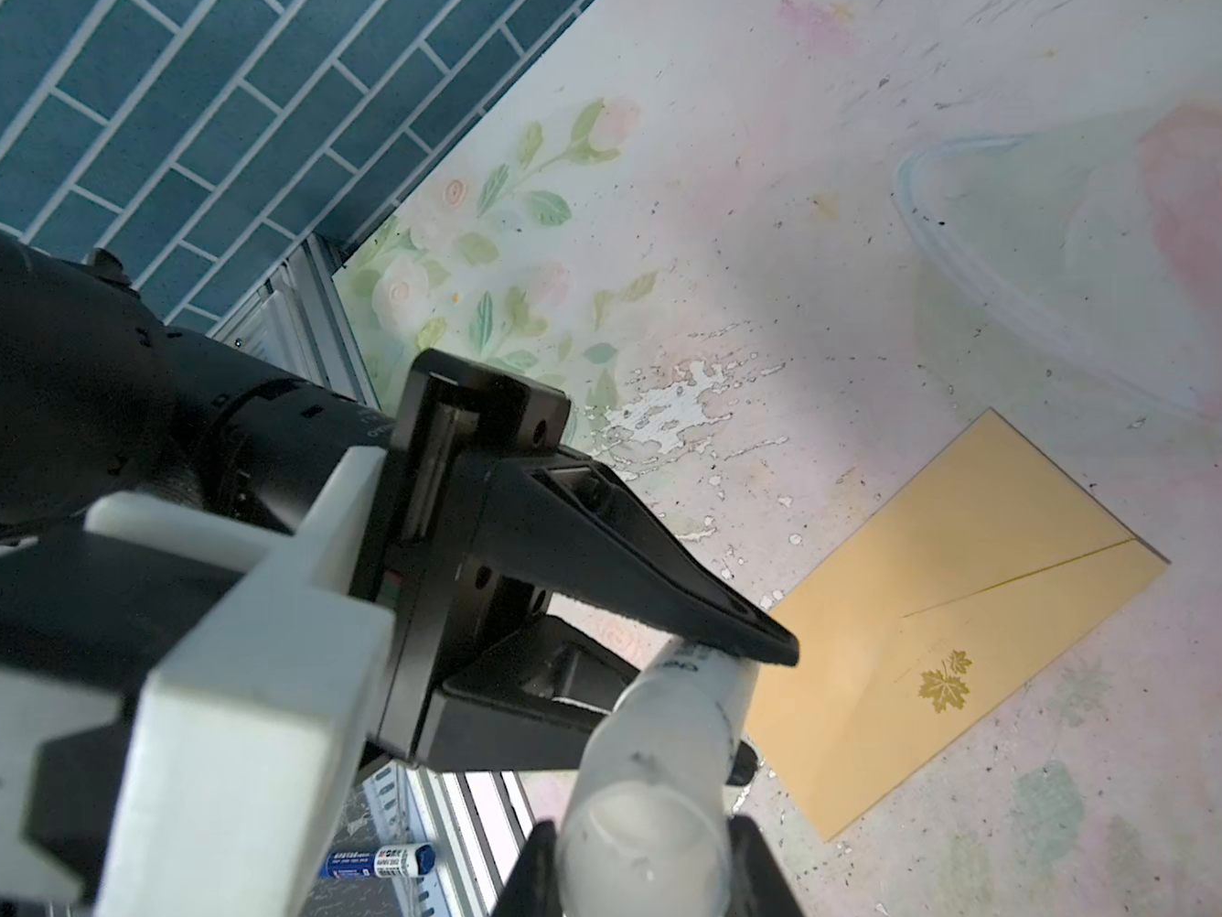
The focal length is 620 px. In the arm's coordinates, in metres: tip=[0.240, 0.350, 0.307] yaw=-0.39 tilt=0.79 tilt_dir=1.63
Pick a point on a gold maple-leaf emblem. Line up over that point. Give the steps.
Gold maple-leaf emblem: at (945, 683)
Where the gripper would land: (627, 851)
Gap right in the image ≈ 0.058 m
Gap up in the image ≈ 0.009 m
Image right, in the arm's axes = (cos(yaw), sin(yaw)) = (cos(-0.39), sin(-0.39)) = (0.925, -0.380)
Image up, in the arm's axes = (-sin(yaw), cos(yaw)) = (0.380, 0.925)
Move = gap right × image right + gap up × image up = 0.058 × (0.925, -0.380) + 0.009 × (0.380, 0.925) = (0.057, -0.014) m
Target = tip + move = (0.240, 0.350) + (0.057, -0.014) = (0.297, 0.336) m
Distance to move = √(0.057² + (-0.014)²) = 0.059 m
Already lined up (within 0.02 m)? 0.059 ≥ 0.02, so no
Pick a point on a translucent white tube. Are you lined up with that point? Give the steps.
Translucent white tube: at (647, 835)
Where the gripper would land: (627, 851)
Gap right in the image ≈ 0.008 m
Gap up in the image ≈ 0.005 m
Image right, in the arm's axes = (cos(yaw), sin(yaw)) = (cos(-0.39), sin(-0.39)) = (0.925, -0.380)
Image up, in the arm's axes = (-sin(yaw), cos(yaw)) = (0.380, 0.925)
Move = gap right × image right + gap up × image up = 0.008 × (0.925, -0.380) + 0.005 × (0.380, 0.925) = (0.009, 0.002) m
Target = tip + move = (0.240, 0.350) + (0.009, 0.002) = (0.249, 0.352) m
Distance to move = √(0.009² + 0.002²) = 0.009 m
Lined up (within 0.02 m)? 0.009 < 0.02, so yes
